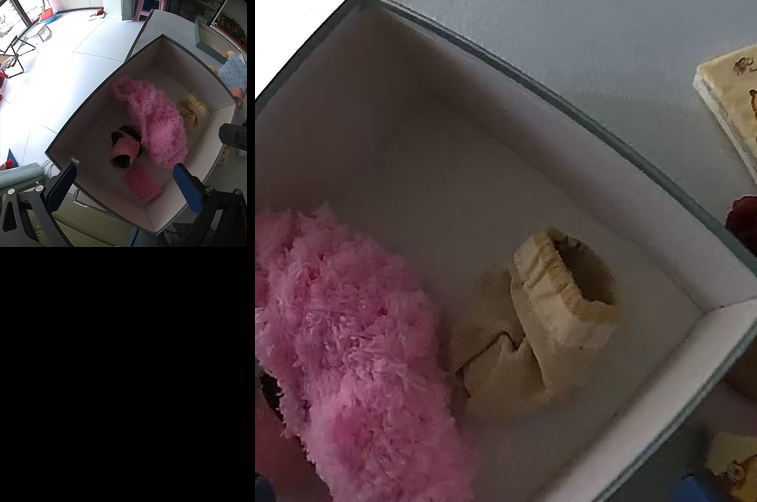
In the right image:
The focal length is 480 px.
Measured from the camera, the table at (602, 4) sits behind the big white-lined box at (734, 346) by 5 inches.
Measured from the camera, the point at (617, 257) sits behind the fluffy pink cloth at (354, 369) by 2 inches.
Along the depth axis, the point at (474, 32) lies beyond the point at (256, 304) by 4 inches.
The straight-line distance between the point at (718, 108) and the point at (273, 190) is 9 inches.
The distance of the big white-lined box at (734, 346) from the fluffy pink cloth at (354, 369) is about 5 inches.
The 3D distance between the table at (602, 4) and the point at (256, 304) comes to 10 inches.
